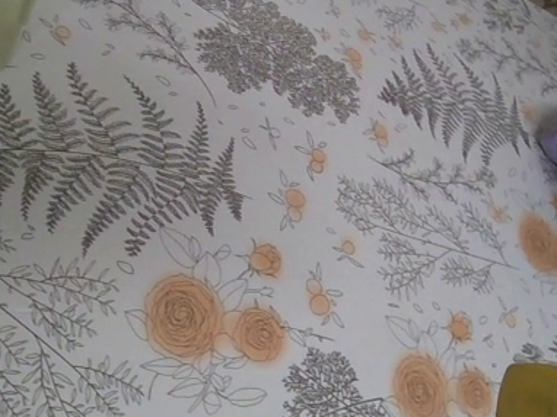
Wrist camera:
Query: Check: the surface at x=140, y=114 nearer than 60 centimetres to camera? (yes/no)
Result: Yes
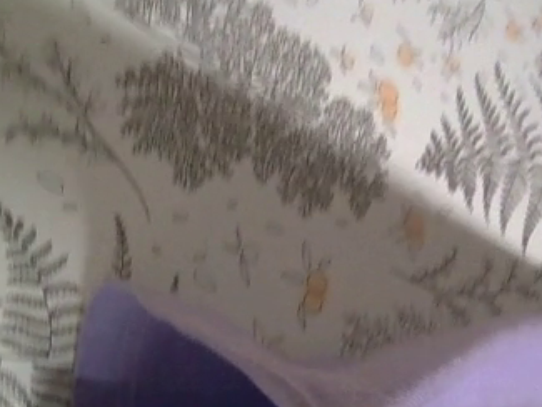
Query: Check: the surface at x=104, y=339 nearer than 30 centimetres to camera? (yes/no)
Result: Yes
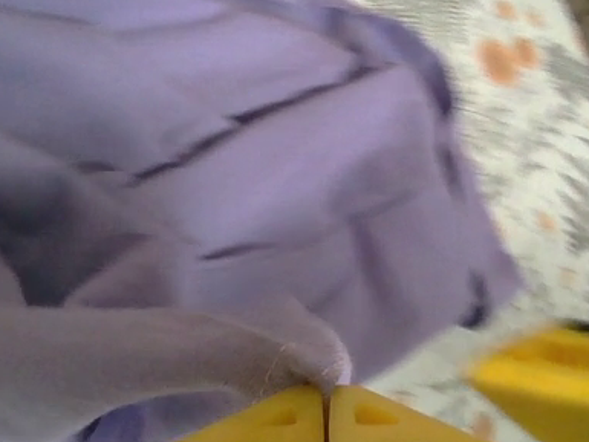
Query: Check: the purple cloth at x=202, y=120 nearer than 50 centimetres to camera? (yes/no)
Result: Yes
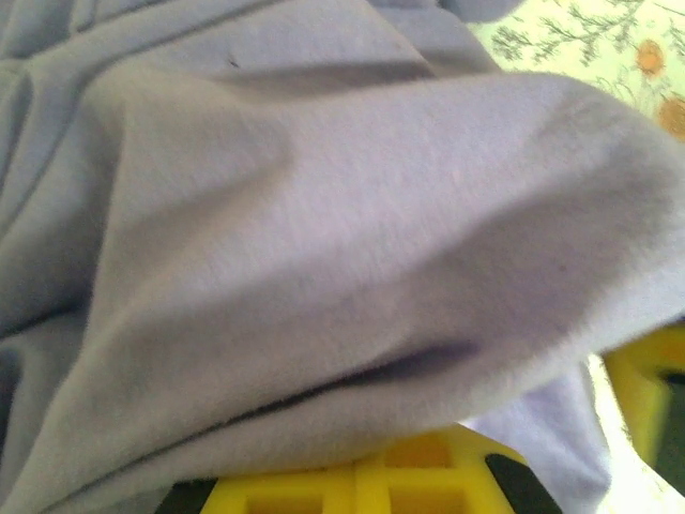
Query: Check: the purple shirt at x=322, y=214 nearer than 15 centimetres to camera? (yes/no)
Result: Yes
